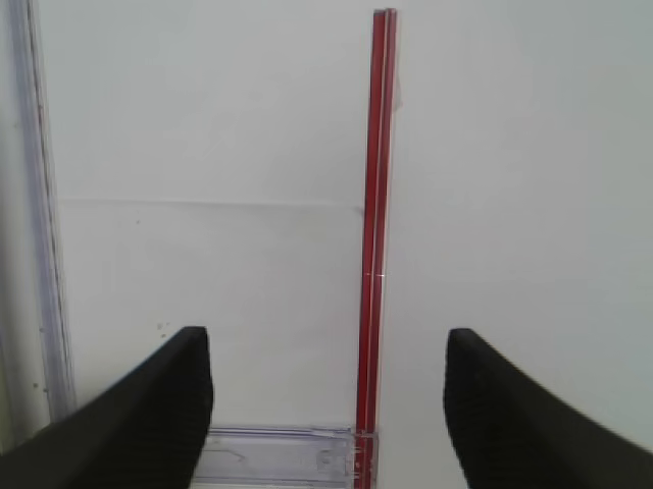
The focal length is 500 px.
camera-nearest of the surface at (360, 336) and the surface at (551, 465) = The surface at (551, 465)
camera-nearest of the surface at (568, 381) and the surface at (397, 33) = The surface at (397, 33)
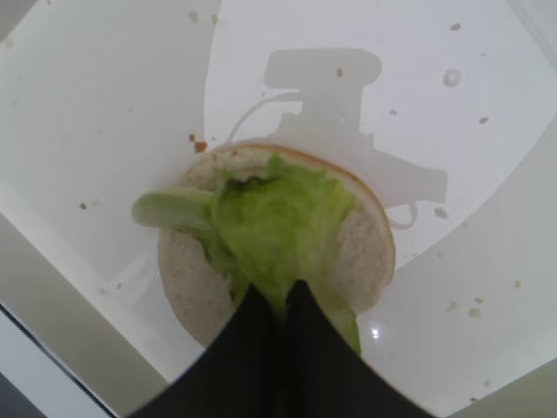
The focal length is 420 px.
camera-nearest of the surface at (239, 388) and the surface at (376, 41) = The surface at (239, 388)
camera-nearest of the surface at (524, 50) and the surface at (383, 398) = The surface at (383, 398)
